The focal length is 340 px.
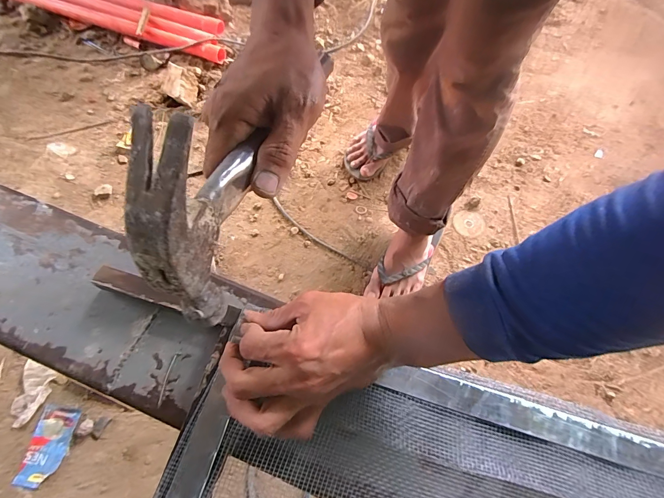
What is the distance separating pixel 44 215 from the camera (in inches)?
15.36

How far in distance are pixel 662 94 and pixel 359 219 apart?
1018 mm

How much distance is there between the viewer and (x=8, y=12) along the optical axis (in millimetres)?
1107

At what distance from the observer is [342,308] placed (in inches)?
11.33

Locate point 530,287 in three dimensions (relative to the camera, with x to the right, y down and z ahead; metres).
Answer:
(0.116, 0.022, 0.203)

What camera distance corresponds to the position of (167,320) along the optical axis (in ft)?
1.15

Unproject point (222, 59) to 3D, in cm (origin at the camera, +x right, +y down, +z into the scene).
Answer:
(-33.9, -58.1, 103.0)

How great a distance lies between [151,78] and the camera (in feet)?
3.35

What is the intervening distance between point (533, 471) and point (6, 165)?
125.6 cm

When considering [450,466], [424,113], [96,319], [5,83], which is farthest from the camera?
[5,83]

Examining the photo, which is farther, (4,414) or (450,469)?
(4,414)

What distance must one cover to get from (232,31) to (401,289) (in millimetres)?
998

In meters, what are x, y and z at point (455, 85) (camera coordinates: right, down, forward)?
(0.161, -0.216, 0.452)

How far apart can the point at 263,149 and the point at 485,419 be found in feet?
0.99

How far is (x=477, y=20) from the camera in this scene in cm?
39.6

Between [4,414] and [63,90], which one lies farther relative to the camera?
[63,90]

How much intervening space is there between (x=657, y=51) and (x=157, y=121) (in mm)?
1556

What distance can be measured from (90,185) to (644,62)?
167.5 centimetres

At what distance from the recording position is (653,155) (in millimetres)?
949

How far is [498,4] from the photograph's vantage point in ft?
1.24

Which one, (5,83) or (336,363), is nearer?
(336,363)

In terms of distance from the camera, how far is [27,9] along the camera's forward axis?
108.6 cm

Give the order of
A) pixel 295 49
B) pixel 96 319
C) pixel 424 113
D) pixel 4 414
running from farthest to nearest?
pixel 4 414, pixel 424 113, pixel 96 319, pixel 295 49
